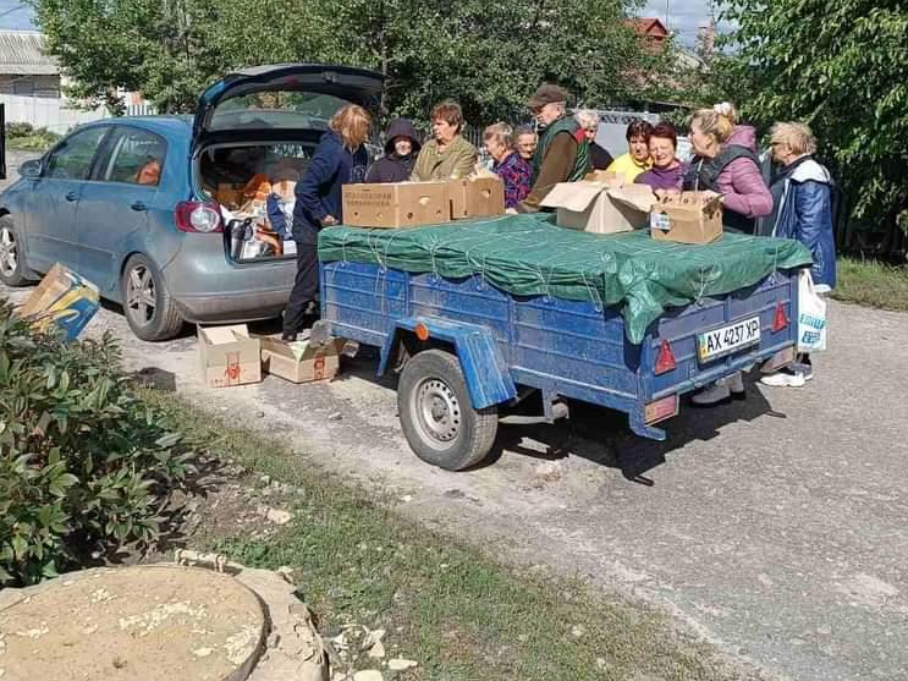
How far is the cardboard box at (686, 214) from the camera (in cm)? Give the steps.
Edge pixels: (649, 217), (722, 217)
Physical size ≈ 37.4 cm
Size in pixels = 722 - 649 = 73 px
Focal length ≈ 950 px
Distance = focal length × physical size / size in pixels = 950 × 37.4 / 73 = 486.7 cm
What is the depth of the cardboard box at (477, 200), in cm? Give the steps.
Edge pixels: (449, 196), (504, 196)
Physical size ≈ 33.6 cm
Size in pixels = 504 - 449 = 55 px
Distance = focal length × physical size / size in pixels = 950 × 33.6 / 55 = 580.4 cm
